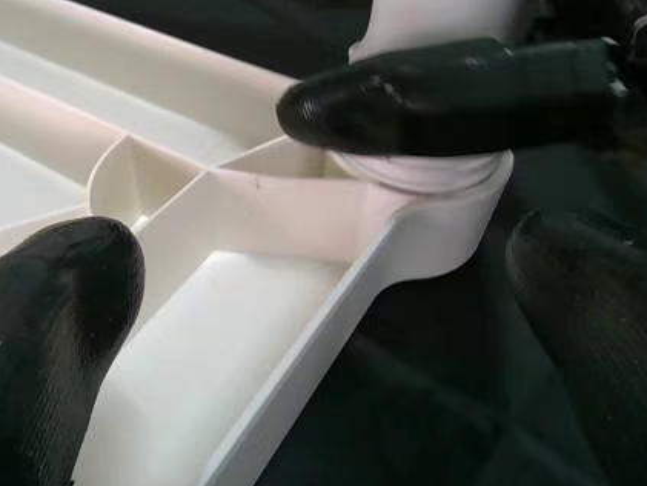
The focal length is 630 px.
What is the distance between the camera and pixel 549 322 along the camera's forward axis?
9.1cm

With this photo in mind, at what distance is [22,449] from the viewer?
0.199 feet

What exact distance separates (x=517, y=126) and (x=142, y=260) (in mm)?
79

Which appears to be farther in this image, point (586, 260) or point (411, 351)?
point (411, 351)

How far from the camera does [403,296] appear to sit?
18.6 centimetres

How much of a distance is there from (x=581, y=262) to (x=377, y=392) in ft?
0.288

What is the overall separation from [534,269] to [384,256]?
7.5 cm

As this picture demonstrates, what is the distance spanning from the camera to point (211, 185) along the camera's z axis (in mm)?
175

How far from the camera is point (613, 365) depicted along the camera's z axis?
0.079 metres

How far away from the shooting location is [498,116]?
12.6cm

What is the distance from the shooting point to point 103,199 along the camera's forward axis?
0.177 metres

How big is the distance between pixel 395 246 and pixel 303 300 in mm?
31

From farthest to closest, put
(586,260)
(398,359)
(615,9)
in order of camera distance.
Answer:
(398,359) → (615,9) → (586,260)

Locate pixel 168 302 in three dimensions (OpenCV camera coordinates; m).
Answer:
(-0.045, 0.017, 0.177)

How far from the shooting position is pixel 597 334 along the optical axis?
0.082 metres

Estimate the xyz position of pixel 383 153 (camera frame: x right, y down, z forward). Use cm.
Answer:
(1.3, -2.0, 14.0)

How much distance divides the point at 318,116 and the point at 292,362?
0.181 feet

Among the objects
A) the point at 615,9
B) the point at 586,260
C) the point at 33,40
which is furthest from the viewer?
the point at 33,40

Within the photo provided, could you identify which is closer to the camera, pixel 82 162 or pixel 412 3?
pixel 412 3

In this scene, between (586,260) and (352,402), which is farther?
(352,402)

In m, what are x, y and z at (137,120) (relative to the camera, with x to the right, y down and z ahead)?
(-0.071, -0.047, 0.231)

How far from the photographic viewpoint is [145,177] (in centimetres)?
18.6

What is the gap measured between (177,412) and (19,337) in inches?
3.83
